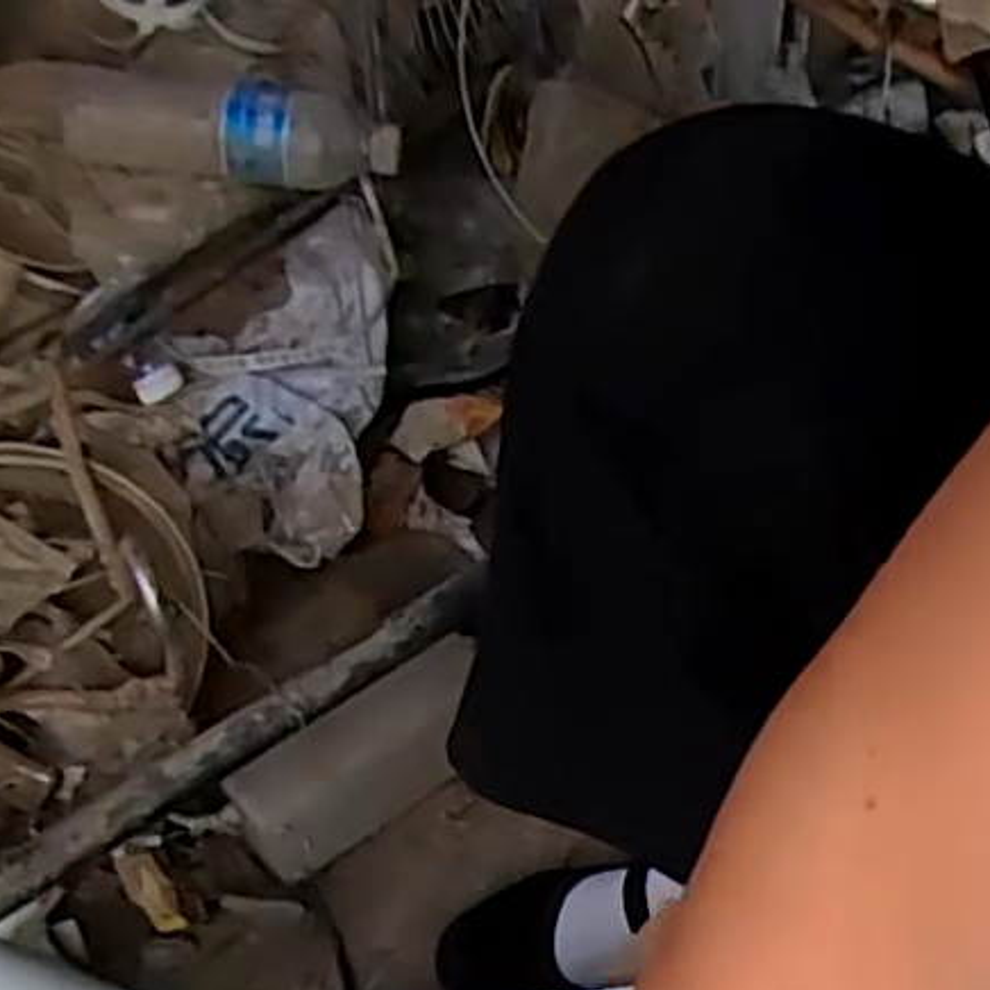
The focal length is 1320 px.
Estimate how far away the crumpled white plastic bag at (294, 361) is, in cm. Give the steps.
Edges: (327, 215), (313, 569)
Actual span ≈ 24.8 cm
Span in the image = √((327 − 313)² + (569 − 215)²) = 354 px
Depth = focal length × actual span / span in the image = 1320 × 24.8 / 354 = 92.5 cm
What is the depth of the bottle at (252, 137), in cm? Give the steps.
Edges: (67, 107), (401, 150)
Actual span ≈ 23.0 cm
Span in the image = √((401 − 67)² + (150 − 107)²) = 337 px
Depth = focal length × actual span / span in the image = 1320 × 23.0 / 337 = 90.1 cm
